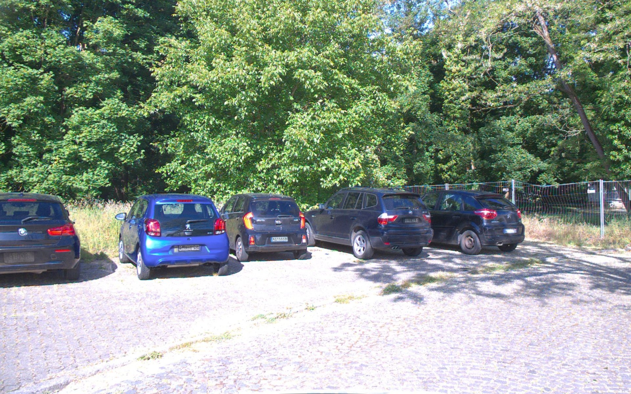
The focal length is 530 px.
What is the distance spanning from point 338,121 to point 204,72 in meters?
5.20

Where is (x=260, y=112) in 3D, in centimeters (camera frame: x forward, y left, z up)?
(2208, 250, 323)

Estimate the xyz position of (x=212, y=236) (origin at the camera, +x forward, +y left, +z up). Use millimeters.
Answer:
(9597, 1963, -739)

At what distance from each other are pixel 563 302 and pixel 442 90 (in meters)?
37.6

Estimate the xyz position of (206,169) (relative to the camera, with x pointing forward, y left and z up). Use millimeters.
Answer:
(21941, 4701, 966)

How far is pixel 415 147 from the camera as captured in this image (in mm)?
39748

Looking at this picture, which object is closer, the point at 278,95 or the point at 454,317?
the point at 454,317

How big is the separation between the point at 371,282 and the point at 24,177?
620 inches

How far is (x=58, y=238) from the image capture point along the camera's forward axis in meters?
8.41

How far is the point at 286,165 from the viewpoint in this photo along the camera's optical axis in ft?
65.9

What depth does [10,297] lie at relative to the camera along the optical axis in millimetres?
7579

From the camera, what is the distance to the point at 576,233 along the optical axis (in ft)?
58.3

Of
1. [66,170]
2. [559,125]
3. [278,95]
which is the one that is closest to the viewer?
[66,170]

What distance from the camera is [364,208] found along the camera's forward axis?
42.8 feet

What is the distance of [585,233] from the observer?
57.5ft

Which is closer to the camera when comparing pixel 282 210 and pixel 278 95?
pixel 282 210

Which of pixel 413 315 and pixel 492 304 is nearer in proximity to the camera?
pixel 413 315

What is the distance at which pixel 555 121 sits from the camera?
1420 inches

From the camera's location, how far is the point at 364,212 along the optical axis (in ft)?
42.5

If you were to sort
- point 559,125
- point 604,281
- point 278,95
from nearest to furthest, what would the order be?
point 604,281, point 278,95, point 559,125

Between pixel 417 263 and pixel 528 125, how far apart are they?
27736mm

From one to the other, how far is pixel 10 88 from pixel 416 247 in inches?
597

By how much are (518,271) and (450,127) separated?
28.5 metres
